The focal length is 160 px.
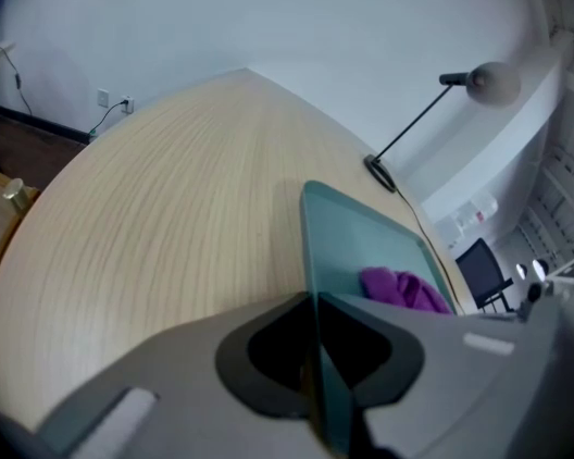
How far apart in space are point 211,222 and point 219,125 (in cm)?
14.8

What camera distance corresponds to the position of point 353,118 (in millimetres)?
638

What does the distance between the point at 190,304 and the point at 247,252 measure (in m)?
0.047

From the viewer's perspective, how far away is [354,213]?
0.214 meters

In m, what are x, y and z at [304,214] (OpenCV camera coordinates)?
(0.017, -0.014, 0.154)

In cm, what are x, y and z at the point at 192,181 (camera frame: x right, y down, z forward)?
(-7.4, -3.6, 11.6)

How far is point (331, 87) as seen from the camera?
1.766 ft

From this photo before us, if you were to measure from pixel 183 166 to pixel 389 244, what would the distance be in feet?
0.872

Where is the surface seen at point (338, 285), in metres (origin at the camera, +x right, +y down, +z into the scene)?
(0.044, 0.050, 0.136)

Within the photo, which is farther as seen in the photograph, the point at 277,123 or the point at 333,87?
the point at 333,87

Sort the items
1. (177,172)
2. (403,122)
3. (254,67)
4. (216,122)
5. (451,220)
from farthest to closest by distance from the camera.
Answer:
(451,220) → (403,122) → (254,67) → (216,122) → (177,172)

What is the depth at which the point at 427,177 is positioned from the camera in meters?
0.822

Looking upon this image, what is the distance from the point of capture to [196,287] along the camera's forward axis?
0.082m

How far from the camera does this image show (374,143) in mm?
732

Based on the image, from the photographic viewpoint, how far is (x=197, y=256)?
0.091m

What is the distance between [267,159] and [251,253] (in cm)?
13.1

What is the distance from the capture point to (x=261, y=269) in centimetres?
10.9

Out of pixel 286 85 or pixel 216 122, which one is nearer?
pixel 216 122

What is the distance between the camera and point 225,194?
127 millimetres

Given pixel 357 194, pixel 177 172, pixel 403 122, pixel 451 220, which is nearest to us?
pixel 177 172

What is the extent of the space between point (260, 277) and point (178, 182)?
0.299ft

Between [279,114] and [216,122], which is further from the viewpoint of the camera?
[279,114]

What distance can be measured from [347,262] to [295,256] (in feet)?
0.187
